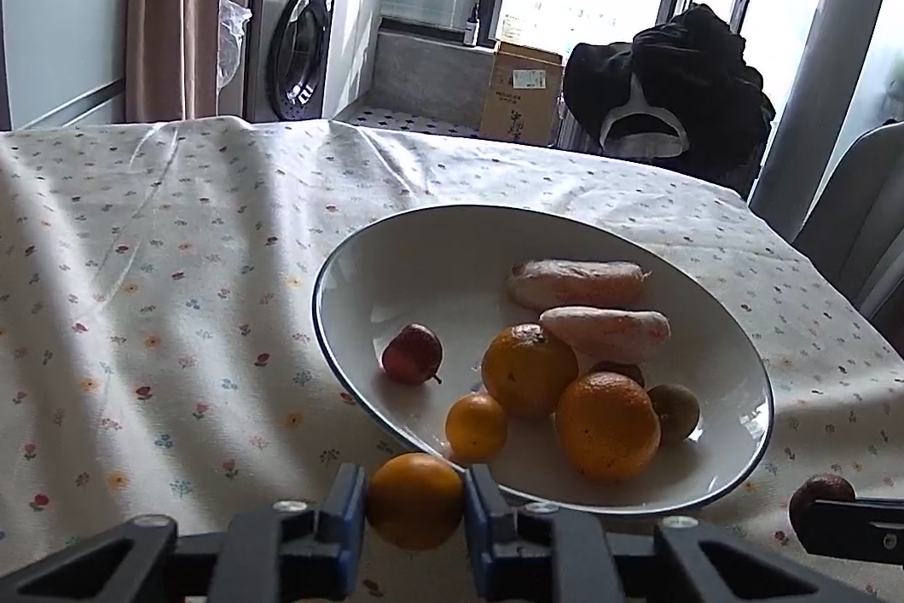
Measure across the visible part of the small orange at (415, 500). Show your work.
Physical span ~ 2.2 cm
Edges: (415, 452), (415, 551)
Span in pixels = 551 - 452 = 99 px
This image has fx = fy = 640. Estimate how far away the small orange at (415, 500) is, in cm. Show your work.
Depth = focal length * physical span / span in pixels = 640 * 2.2 / 99 = 14.2 cm
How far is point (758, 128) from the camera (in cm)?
108.3
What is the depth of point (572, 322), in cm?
24.8
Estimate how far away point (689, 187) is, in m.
0.551
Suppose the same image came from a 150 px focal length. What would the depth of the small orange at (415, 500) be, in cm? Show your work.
Depth = focal length * physical span / span in pixels = 150 * 2.2 / 99 = 3.3 cm
